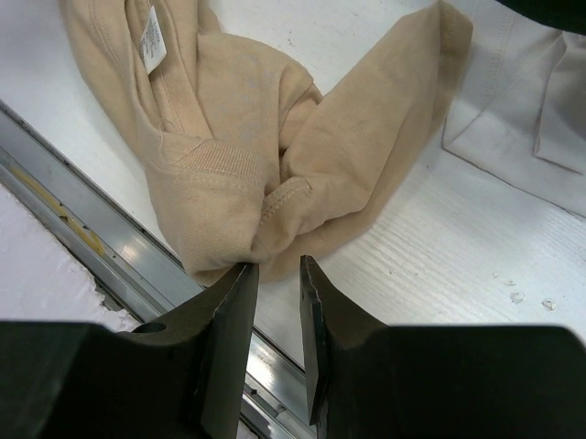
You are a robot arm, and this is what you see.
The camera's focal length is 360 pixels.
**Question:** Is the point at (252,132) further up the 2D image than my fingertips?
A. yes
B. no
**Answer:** A.

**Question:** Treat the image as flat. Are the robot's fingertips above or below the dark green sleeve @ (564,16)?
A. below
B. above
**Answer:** A.

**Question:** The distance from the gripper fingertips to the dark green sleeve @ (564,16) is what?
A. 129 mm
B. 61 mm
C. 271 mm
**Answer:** A.

